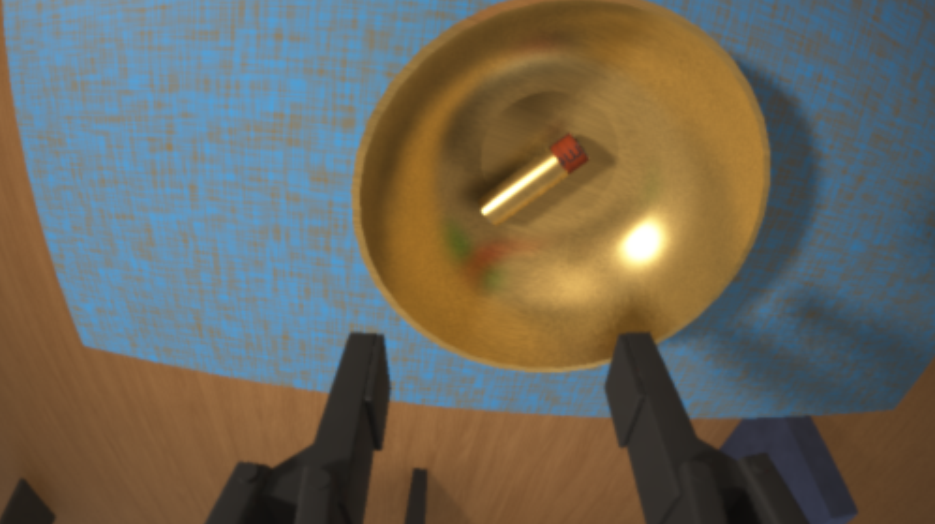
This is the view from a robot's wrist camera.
<question>Follow the gripper's pointing line: does it get within 1 in of the bowl at <593, 229>?
[A] No [B] Yes</question>
<answer>A</answer>
<question>Relative to where the hand is now, is the battery at <533, 180> left or right?
[A] right [B] left</question>
<answer>A</answer>
<question>How much lateral travel brings the tool tip in line with point <724, 178>?
[A] 4 in left [B] 4 in right</question>
<answer>B</answer>
<question>Please estimate the fingertips' distance from point <413, 49>.
[A] 5 in [B] 45 in [C] 11 in [D] 22 in</question>
<answer>A</answer>
